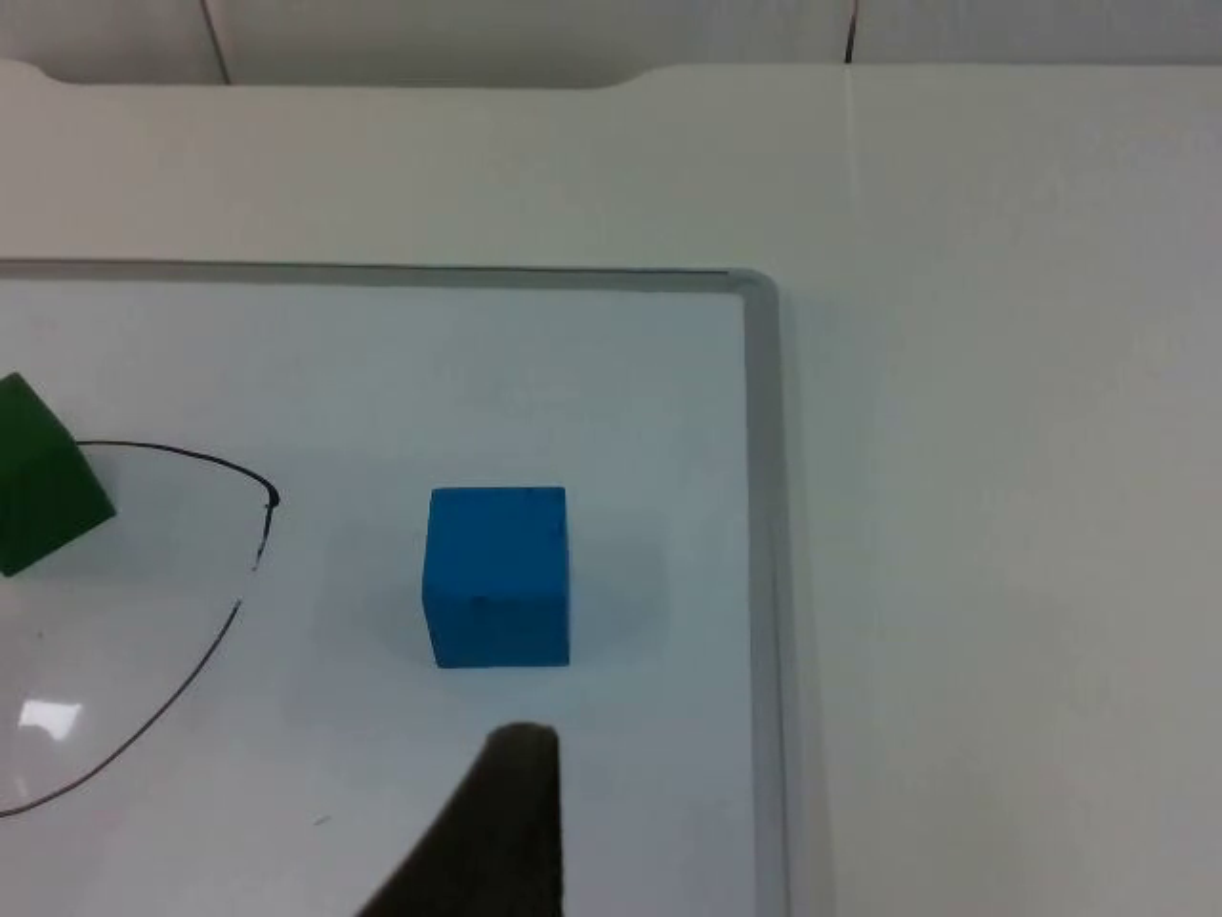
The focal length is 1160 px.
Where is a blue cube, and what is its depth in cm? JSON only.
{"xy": [499, 575], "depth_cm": 39.3}
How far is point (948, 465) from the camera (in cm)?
48.4
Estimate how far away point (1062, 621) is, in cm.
43.4
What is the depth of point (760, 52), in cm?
70.7
